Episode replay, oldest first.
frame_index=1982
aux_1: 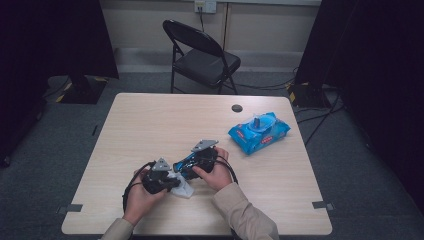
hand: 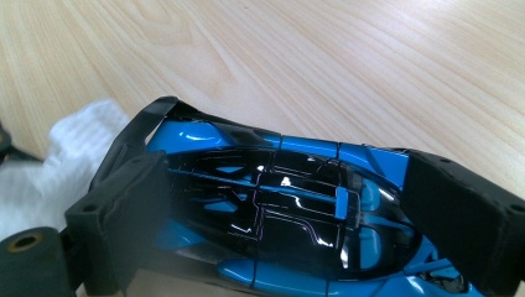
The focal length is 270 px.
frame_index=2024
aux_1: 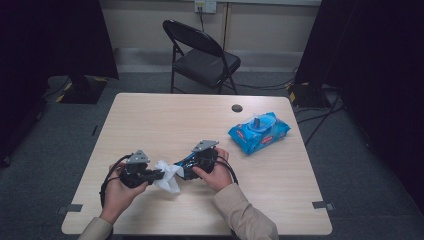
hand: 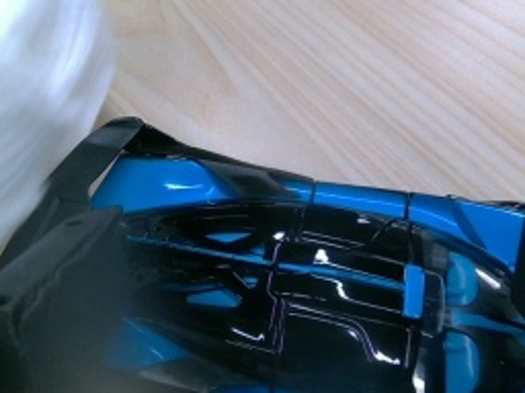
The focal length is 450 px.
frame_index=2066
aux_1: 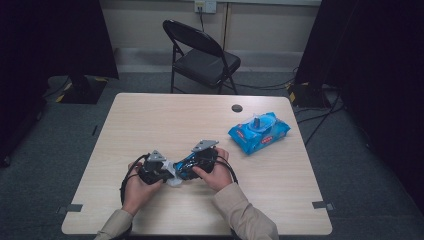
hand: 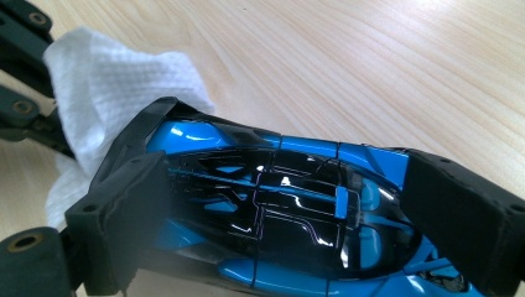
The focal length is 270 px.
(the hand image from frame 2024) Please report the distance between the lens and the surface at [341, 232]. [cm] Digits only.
9.9

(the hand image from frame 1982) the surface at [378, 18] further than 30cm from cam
No.

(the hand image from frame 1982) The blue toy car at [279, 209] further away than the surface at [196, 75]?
No.

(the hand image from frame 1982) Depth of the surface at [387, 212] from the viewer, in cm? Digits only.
10.0

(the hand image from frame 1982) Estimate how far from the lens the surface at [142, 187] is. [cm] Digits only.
6.9

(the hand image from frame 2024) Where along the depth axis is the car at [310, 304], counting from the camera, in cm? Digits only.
9.0

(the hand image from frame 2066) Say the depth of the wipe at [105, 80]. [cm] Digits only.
10.6

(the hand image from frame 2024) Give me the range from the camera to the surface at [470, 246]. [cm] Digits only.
10.6

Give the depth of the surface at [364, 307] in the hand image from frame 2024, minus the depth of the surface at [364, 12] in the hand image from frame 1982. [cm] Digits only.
-11.3

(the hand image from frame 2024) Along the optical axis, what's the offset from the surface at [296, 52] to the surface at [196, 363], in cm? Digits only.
-8.9

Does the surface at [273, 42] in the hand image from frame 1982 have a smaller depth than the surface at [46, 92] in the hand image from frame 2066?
No.

